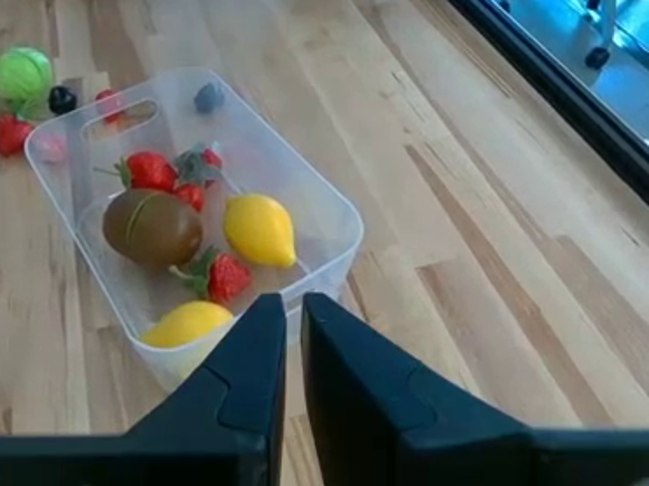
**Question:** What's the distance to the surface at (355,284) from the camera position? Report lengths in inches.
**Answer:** 15.3 inches or so.

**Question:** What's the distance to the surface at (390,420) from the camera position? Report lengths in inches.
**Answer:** 2.5 inches or so.

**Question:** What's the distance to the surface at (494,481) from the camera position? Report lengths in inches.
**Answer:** 1.7 inches or so.

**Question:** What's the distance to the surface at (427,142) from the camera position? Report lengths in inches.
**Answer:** 18.9 inches or so.

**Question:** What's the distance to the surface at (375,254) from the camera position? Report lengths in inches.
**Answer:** 15.9 inches or so.

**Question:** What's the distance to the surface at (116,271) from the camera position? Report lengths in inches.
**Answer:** 15.0 inches or so.

